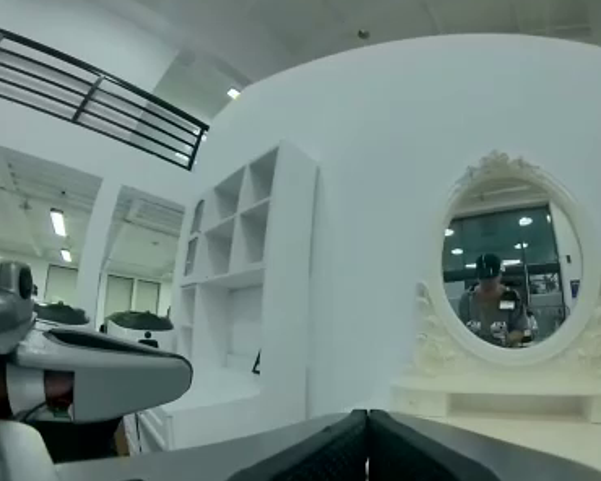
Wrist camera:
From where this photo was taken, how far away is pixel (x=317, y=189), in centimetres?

The depth is 133.7 centimetres.

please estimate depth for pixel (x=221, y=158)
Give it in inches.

Depth: 101.7 inches.

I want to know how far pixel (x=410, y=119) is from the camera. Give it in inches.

Estimated at 42.0 inches.

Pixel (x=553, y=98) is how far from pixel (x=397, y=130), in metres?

Roughly 0.707 metres.

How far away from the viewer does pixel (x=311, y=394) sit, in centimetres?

95.3 centimetres from the camera.

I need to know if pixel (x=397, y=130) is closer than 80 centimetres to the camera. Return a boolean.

false

